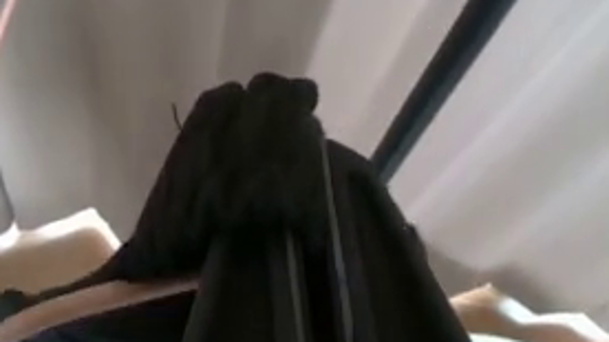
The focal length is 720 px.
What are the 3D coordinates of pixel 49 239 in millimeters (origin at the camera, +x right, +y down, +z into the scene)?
(-445, 119, 1200)

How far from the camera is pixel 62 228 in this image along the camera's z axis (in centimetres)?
121.2

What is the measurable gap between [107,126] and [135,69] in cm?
16.1

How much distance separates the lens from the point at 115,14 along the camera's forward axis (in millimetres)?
739

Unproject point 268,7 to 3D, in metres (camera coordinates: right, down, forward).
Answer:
(-0.037, -0.159, 0.700)

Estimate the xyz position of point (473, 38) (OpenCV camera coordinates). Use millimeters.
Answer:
(82, -65, 359)

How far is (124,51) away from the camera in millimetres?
800

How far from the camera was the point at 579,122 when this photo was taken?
0.85 metres

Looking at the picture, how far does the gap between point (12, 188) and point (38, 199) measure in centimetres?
5.0

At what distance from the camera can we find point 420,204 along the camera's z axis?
3.502 feet

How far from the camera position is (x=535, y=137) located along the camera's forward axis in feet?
2.93

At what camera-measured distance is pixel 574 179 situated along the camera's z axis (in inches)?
38.77

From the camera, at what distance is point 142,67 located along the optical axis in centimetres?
82.3

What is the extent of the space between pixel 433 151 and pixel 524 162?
12.7 cm

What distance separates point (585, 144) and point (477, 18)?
613 millimetres

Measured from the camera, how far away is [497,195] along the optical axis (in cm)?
104.4
